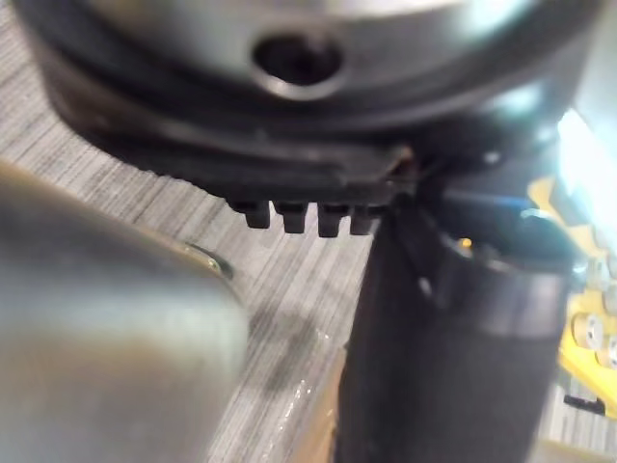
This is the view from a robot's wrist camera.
the surface at (420, 100) camera depth (mm): 48
depth at the surface at (74, 146) (mm): 533
less depth (the surface at (56, 150) vs the surface at (406, 318)): surface at (406, 318)
depth to the surface at (90, 122) (mm): 51
direct distance the surface at (74, 146)–the surface at (406, 318) (mm): 703
nearest pick (the surface at (178, 22), the surface at (310, 299)): surface at (178, 22)
the surface at (56, 150)–the surface at (90, 122) distance (mm): 664
